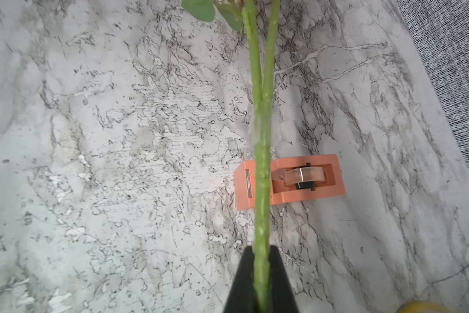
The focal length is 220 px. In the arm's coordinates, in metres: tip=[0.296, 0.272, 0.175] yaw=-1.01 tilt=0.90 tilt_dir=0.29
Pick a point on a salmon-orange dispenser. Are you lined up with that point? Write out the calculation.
Salmon-orange dispenser: at (306, 178)
Spot straight below the gripper: (214, 244)
Gap right in the image: about 0.083 m
Gap up in the image: about 0.061 m
Image right, in the arm's axes = (cos(yaw), sin(yaw)) = (cos(-1.01), sin(-1.01)) = (0.532, -0.847)
Image up, in the arm's axes = (-sin(yaw), cos(yaw)) = (0.847, 0.532)
Move = gap right * image right + gap up * image up = 0.083 * (0.532, -0.847) + 0.061 * (0.847, 0.532) = (0.096, -0.038) m
Goal = tip + move = (0.296, 0.272) + (0.096, -0.038) = (0.392, 0.234) m
Length of the move = sqrt(0.096^2 + (-0.038)^2) = 0.103 m
Lined up (within 0.02 m)? 0.103 >= 0.02, so no
